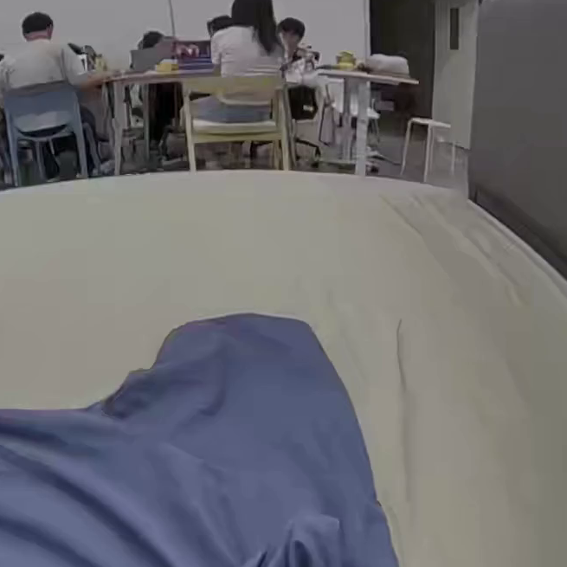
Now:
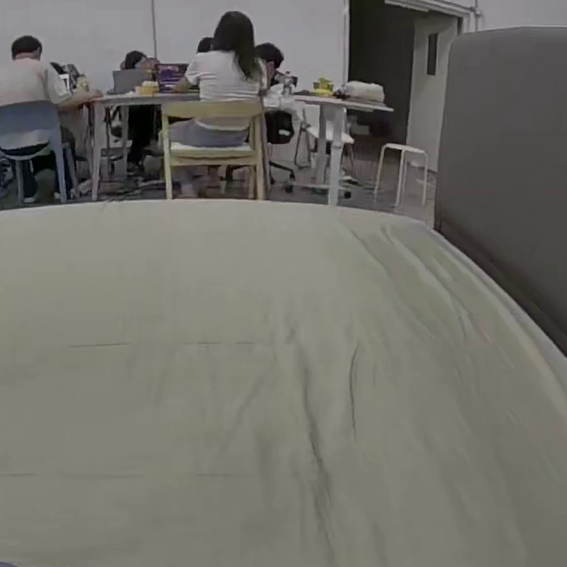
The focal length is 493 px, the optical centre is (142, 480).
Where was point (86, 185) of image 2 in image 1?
[108, 165]
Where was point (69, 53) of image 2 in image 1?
[84, 34]
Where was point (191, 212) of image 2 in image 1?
[217, 184]
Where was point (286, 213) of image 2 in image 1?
[316, 183]
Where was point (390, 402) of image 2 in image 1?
[438, 375]
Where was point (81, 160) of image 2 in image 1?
[103, 141]
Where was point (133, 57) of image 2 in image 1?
[151, 37]
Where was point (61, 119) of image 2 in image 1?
[80, 99]
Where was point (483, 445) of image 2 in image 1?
[537, 421]
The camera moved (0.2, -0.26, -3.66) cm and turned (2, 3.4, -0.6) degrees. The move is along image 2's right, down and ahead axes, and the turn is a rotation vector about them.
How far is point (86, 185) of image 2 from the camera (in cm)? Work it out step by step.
Same point in image 1: (108, 165)
Lens distortion: too large to triangulate
Depth by eye ≈ 328.9 cm
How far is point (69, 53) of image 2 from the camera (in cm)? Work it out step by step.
Same point in image 1: (84, 34)
Lens distortion: too large to triangulate
Depth by eye ≈ 409.4 cm
